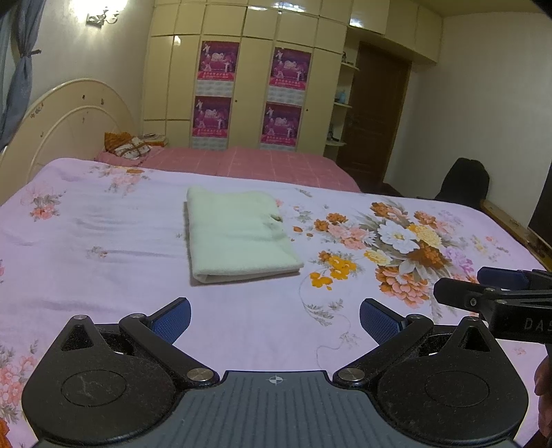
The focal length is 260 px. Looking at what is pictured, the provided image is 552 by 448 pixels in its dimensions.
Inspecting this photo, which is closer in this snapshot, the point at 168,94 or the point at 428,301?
the point at 428,301

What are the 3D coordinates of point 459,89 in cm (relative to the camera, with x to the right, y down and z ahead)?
(213.5, -175.1, 204.1)

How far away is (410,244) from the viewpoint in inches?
23.35

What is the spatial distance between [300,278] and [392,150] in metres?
3.744

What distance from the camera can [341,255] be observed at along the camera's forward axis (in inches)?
19.98

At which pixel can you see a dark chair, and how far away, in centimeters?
[464,179], 207.0 centimeters

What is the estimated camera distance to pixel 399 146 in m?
3.380

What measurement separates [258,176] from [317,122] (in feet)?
4.592

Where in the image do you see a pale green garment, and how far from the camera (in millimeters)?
(238, 232), 495 millimeters

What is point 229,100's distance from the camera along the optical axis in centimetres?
233.2

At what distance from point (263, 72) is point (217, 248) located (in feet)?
8.079

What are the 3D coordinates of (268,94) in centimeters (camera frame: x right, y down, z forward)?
(-8.0, -149.0, 235.3)

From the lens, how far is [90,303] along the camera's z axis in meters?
0.298

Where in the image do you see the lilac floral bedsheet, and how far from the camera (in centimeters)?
[104, 224], 45.5 centimeters

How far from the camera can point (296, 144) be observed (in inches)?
106.27

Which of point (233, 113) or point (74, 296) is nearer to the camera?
point (74, 296)

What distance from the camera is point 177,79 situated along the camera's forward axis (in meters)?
2.106

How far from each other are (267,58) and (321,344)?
267.5 centimetres

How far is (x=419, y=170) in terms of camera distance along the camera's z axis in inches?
118.64

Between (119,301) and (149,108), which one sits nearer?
(119,301)
